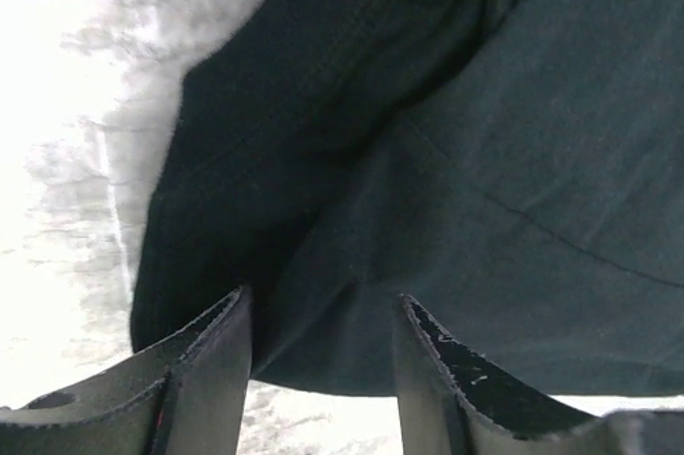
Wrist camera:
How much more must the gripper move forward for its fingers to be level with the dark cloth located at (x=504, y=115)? Around 0.039 metres.
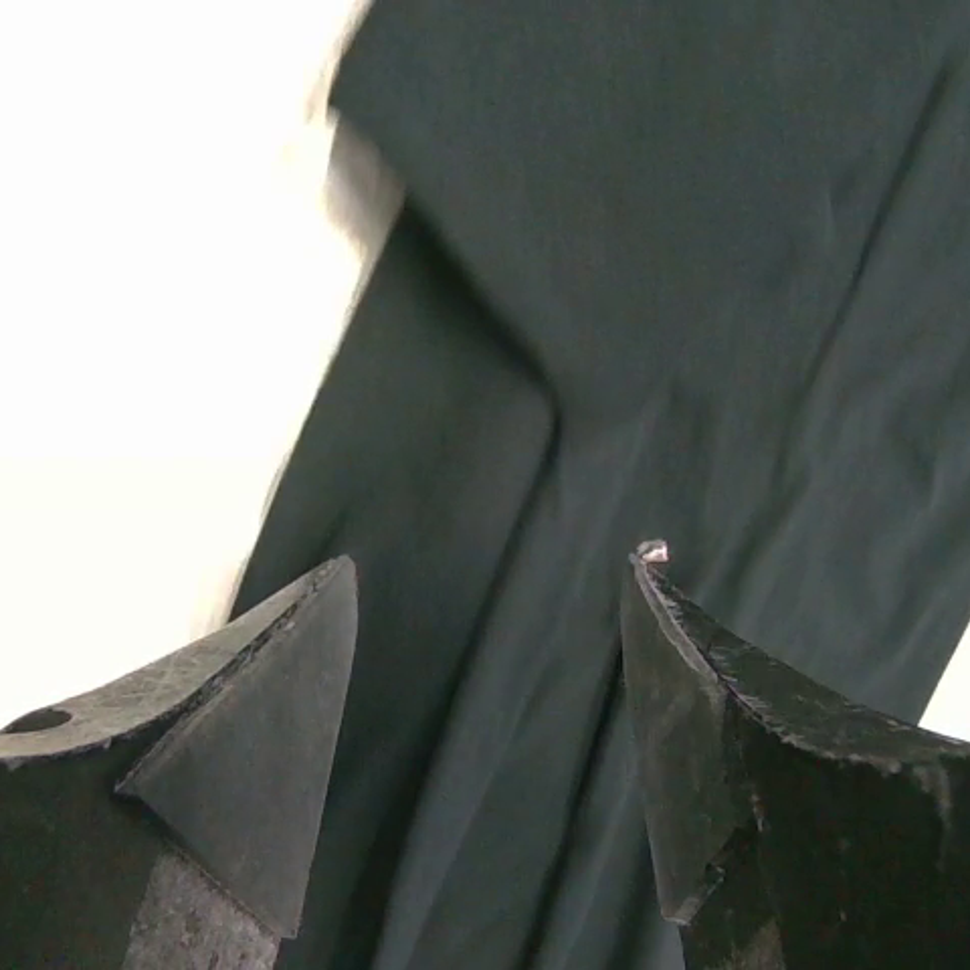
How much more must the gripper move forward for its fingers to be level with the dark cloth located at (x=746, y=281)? Around 0.100 metres.
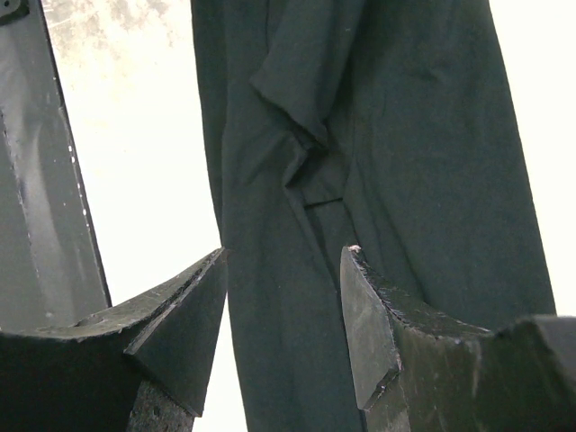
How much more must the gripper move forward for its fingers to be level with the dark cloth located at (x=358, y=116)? Around 0.162 metres.
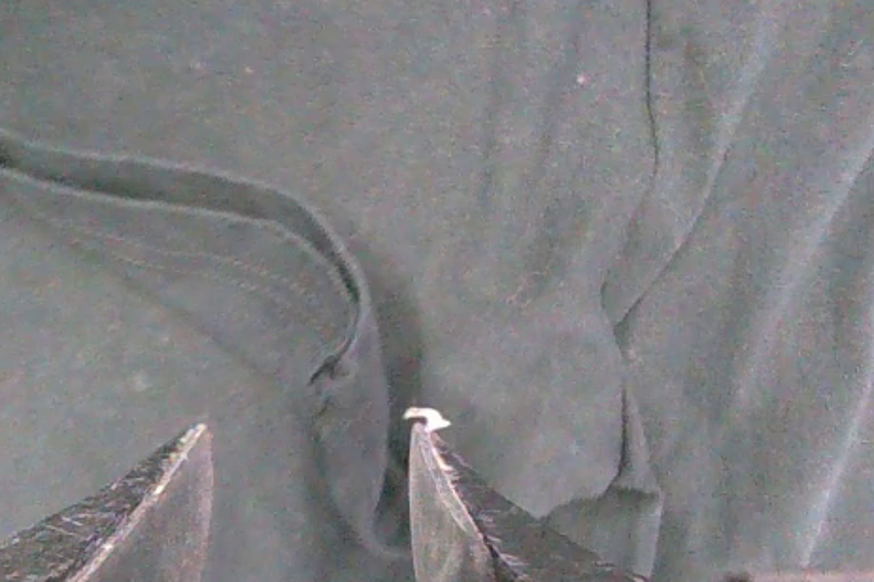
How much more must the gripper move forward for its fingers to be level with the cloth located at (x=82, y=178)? Around 0.061 metres.
